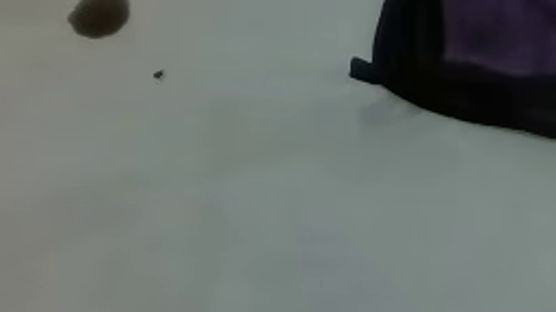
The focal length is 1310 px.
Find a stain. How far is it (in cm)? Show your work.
Location: (100, 16)
Edge pixels: (70, 15), (128, 15)
Size in the image = 128 - 70 = 58 px
Physical size: about 2.6 cm
Depth = focal length * physical size / size in the image = 1310 * 2.6 / 58 = 58.7 cm
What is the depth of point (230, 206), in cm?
54.5
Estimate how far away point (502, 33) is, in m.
0.579
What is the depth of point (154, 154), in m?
0.557
